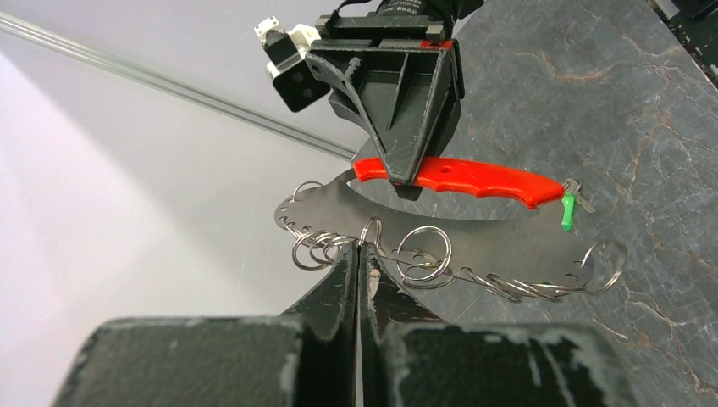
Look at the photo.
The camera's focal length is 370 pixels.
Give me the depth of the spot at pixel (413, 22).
225 millimeters.
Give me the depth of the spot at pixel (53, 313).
595 millimeters.
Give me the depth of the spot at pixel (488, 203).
524 millimeters.
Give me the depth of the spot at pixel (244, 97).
939 millimeters.
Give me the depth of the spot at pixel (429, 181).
197 millimeters.
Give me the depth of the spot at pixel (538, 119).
487 millimeters.
